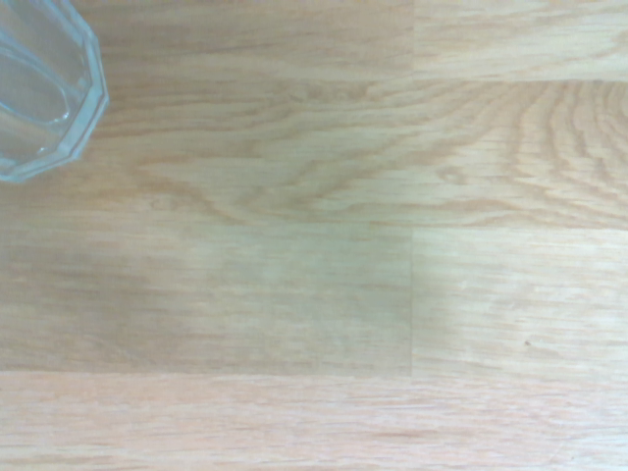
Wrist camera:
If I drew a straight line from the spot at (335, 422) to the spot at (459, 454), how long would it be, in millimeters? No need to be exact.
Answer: 43 millimeters
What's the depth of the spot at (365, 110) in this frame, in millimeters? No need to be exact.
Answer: 210 millimeters
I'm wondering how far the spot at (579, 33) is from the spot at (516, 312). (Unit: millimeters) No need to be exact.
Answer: 100 millimeters
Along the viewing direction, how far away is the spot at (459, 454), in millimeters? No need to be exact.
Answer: 203 millimeters
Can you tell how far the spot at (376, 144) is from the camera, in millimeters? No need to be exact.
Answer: 209 millimeters
